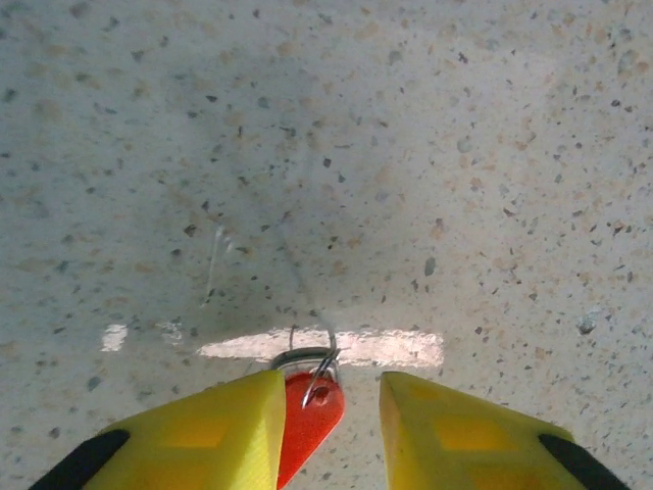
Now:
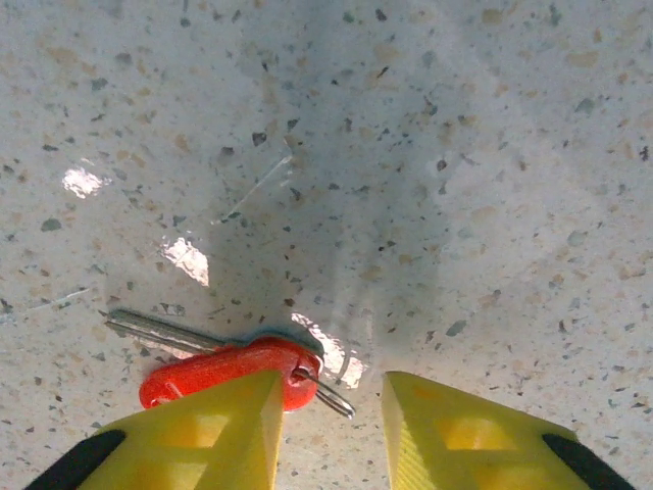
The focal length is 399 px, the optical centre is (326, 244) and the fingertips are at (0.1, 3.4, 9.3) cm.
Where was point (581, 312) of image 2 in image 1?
[513, 193]
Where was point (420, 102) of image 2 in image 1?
[280, 132]
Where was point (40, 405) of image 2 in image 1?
out of view
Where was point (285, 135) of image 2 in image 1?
[206, 216]
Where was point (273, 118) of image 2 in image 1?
[191, 211]
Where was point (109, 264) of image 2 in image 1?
[150, 385]
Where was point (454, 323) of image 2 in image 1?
[425, 263]
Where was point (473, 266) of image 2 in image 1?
[406, 214]
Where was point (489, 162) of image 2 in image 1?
[359, 138]
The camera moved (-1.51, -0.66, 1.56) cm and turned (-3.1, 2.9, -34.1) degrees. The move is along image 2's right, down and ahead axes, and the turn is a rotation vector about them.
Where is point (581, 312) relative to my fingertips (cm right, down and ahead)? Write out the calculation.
Match in image 1: (513, 193)
Lens distortion: small
Corrected for the turn = (513, 193) rotated by (3.1, -2.9, 34.1) degrees = (493, 279)
Disparity in x = 493 - 581 = -88 px
Pixels from centre = 493 - 326 = 167 px
Depth = (focal length * move right - pixels from centre * move ahead) / disparity = (399 * (-1.51) - 167 * 1.56) / (-88) = (-602.49 - 260.52) / (-88) = -863.01 / (-88) = 9.8 cm
Right of the camera = (x - centre x) * depth / focal length = (581 - 326) * 9.8 / 399 = 6.3 cm
Down from the camera = (y - centre y) * depth / focal length = (312 - 244) * 9.8 / 399 = 1.7 cm
From the fingertips = (right, down, depth) - fingertips = (6.3, 1.7, 9.8) - (0.1, 3.4, 9.3) = (6.2, -1.7, 0.5) cm
Would the fingertips close on that exact spot? no
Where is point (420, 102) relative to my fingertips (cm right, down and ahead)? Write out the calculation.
Match in image 1: (280, 132)
Lens distortion: small
Corrected for the turn = (280, 132) rotated by (3.1, -2.9, 34.1) degrees = (338, 97)
Disparity in x = 338 - 420 = -82 px
Pixels from centre = 338 - 326 = 12 px
Depth = (focal length * move right - pixels from centre * move ahead) / disparity = (399 * (-1.51) - 12 * 1.56) / (-82) = (-602.49 - 18.72) / (-82) = -621.21 / (-82) = 7.6 cm
Right of the camera = (x - centre x) * depth / focal length = (420 - 326) * 7.6 / 399 = 1.8 cm
Down from the camera = (y - centre y) * depth / focal length = (102 - 244) * 7.6 / 399 = -2.7 cm
From the fingertips = (right, down, depth) - fingertips = (1.8, -2.7, 7.6) - (0.1, 3.4, 9.3) = (1.7, -6.1, -1.7) cm
Would the fingertips close on that exact spot? no
